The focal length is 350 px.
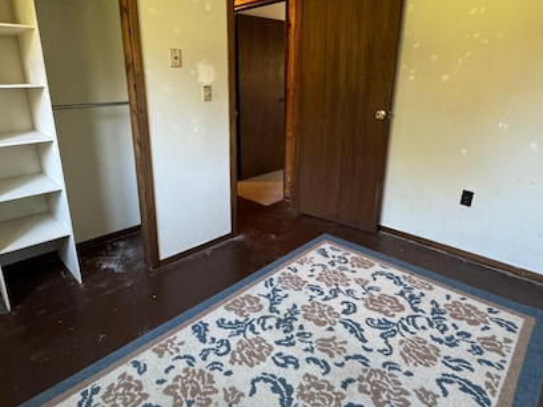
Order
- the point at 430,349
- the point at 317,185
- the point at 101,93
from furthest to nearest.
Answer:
1. the point at 317,185
2. the point at 101,93
3. the point at 430,349

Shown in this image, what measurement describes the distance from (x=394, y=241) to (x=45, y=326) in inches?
94.2

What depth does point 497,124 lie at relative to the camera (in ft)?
7.40

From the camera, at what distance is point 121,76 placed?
2511 mm

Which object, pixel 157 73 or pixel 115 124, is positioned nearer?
pixel 157 73

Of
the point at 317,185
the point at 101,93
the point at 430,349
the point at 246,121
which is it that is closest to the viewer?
the point at 430,349

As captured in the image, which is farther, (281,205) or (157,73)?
(281,205)

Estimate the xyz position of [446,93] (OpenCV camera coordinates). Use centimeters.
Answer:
(118, -75, 239)

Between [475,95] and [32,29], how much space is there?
262 cm

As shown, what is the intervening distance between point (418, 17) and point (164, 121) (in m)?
1.86

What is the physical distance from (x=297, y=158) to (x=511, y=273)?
5.87 ft

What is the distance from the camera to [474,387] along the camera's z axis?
1.56m

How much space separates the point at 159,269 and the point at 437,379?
170 centimetres

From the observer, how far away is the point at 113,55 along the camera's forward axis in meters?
2.43

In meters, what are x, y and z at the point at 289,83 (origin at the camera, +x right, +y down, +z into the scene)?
(0.16, -1.16, 3.30)

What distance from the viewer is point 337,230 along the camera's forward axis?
9.94 feet

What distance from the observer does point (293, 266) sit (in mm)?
2440

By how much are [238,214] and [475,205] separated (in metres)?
1.91

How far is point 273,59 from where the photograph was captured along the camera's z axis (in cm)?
435

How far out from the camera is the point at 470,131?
2.36m

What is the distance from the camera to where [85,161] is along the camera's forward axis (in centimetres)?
250

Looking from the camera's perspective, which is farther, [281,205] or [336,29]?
[281,205]

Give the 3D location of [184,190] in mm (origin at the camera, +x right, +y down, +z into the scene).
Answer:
(-611, -95, 2407)
